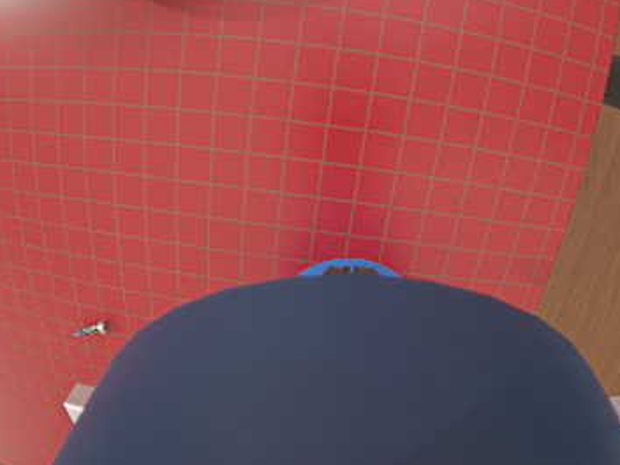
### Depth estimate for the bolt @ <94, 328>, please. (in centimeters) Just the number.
21.8

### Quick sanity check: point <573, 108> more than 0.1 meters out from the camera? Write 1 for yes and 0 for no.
1

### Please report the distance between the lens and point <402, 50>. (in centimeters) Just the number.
15.7

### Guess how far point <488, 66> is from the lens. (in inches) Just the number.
6.2

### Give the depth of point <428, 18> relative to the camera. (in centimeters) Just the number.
15.1

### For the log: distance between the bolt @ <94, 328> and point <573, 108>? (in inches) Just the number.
10.2

